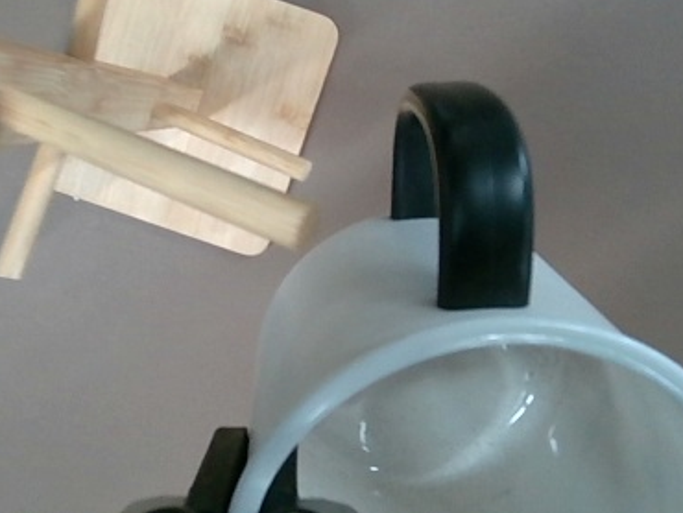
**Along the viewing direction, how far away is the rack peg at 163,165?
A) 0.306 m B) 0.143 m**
B)

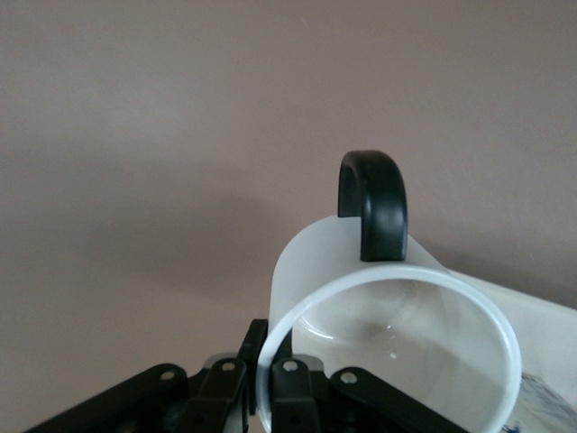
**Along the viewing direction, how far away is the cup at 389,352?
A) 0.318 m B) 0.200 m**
B)

